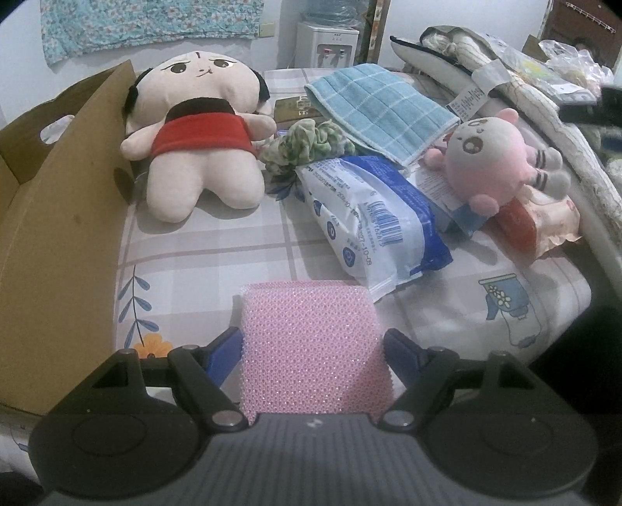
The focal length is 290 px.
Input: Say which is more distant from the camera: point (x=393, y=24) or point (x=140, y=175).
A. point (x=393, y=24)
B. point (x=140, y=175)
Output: A. point (x=393, y=24)
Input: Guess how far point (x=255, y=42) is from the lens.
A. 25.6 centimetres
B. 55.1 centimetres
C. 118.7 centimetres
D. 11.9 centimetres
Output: C. 118.7 centimetres
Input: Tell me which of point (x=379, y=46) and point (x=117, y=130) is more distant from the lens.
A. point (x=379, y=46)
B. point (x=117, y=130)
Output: A. point (x=379, y=46)
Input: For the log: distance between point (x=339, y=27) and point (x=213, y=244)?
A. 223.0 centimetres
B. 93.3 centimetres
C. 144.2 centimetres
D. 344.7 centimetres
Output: C. 144.2 centimetres
